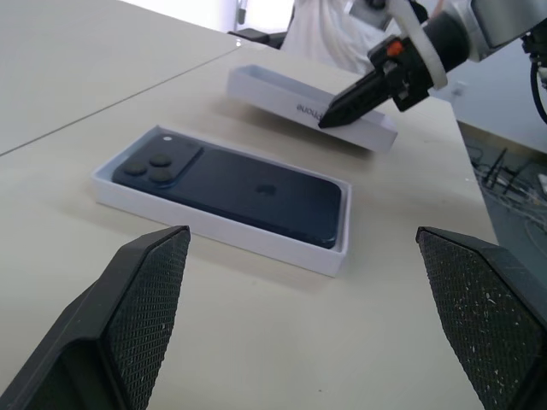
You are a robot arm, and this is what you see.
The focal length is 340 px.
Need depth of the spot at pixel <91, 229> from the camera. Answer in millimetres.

around 210 mm

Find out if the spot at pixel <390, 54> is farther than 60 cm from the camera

no

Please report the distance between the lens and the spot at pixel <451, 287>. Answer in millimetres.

around 83 mm

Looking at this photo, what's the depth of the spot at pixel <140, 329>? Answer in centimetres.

around 6.8 cm

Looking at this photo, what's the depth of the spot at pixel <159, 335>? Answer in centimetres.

around 7.8 cm

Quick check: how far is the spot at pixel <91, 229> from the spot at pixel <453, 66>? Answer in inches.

around 12.6 in

